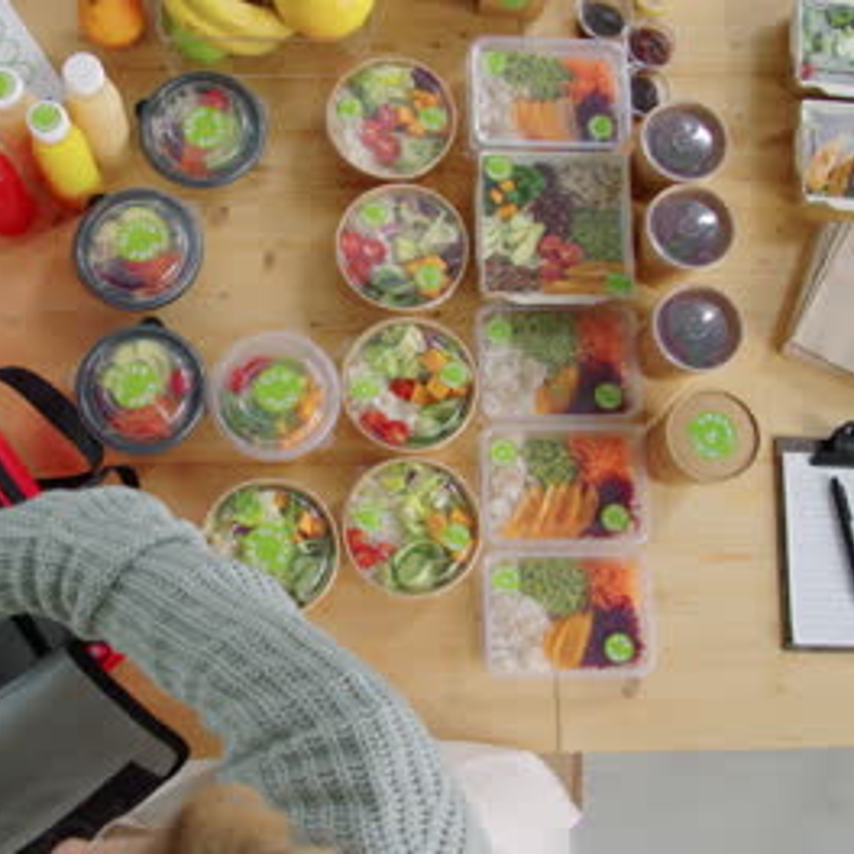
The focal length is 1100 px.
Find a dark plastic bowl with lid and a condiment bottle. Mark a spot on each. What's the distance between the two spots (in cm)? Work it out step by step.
Dark plastic bowl with lid: pixel (140, 389), depth ≈ 117.2 cm
Condiment bottle: pixel (95, 108), depth ≈ 115.1 cm
Offset in the image plane ≈ 29.8 cm
Depth offset = 117.2 - 115.1 = 2.1 cm
Straight-line distance = √(offset in the image plane² + depth offset²) = √(29.8² + 2.1²) = 29.9 cm
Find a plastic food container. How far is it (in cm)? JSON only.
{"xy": [567, 616], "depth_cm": 118.5}
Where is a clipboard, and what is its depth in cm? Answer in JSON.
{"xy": [826, 551], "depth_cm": 120.9}
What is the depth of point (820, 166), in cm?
127.3
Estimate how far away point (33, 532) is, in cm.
86.1
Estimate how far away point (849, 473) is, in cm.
122.8
